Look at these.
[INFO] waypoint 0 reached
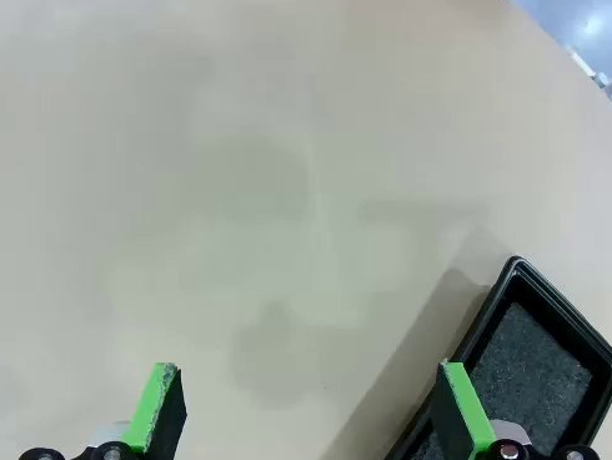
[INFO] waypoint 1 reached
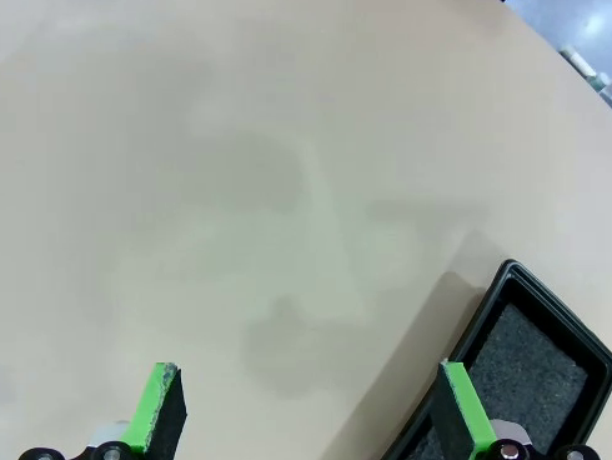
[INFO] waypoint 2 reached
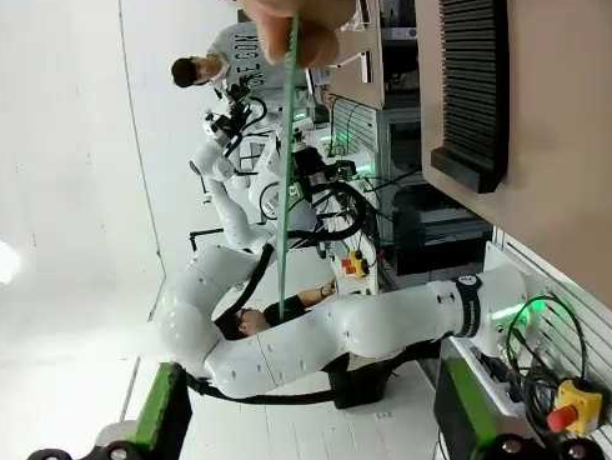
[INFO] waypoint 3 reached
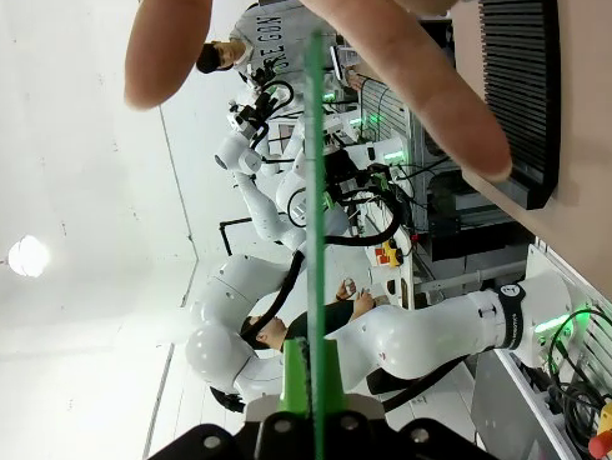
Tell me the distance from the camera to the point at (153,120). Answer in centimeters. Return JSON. {"answer_cm": 481.5}
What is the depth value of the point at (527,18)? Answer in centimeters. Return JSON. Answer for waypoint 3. {"answer_cm": 48.0}
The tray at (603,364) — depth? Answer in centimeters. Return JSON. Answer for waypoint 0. {"answer_cm": 26.0}
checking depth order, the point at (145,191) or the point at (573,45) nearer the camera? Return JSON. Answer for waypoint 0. {"answer": "point at (145,191)"}
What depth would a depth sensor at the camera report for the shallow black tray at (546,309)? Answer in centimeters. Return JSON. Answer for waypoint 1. {"answer_cm": 26.8}
